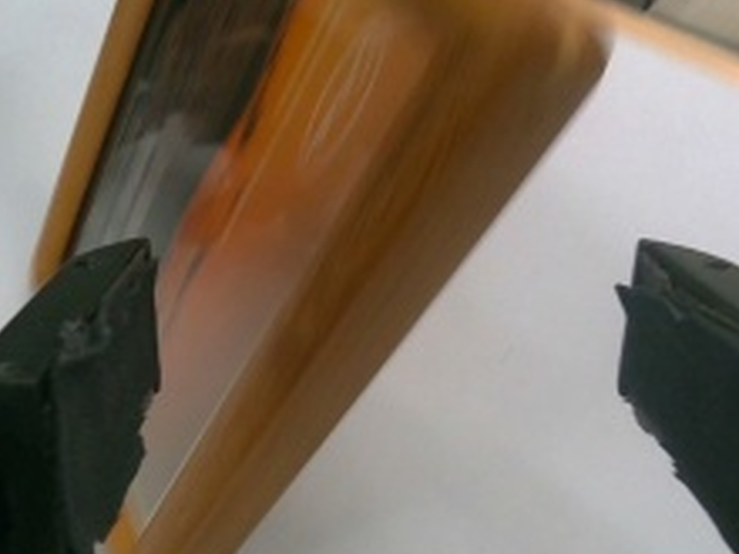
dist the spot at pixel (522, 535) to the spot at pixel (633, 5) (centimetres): 171.2
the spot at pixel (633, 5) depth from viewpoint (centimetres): 167.6
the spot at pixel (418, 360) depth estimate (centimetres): 24.7
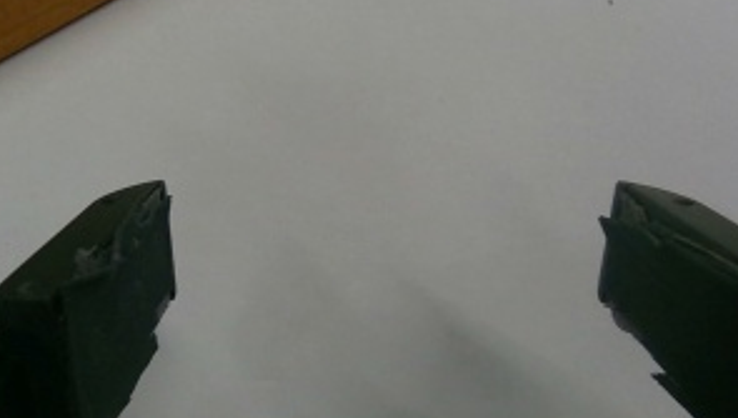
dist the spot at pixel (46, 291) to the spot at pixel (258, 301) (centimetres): 7.0
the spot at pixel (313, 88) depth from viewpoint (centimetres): 16.2
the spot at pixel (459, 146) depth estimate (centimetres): 16.1
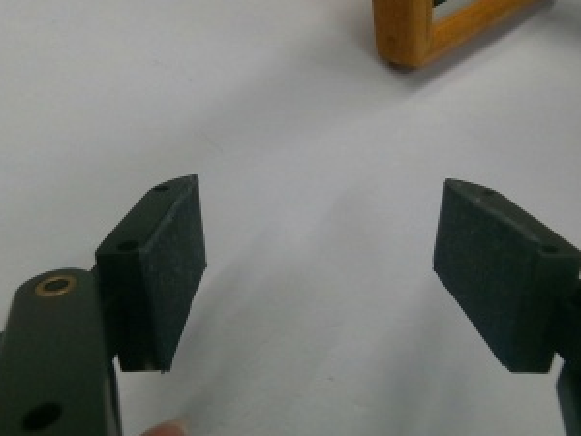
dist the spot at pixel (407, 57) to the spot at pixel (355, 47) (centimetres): 2.7
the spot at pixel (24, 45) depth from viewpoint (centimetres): 17.0
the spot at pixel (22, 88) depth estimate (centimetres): 15.9
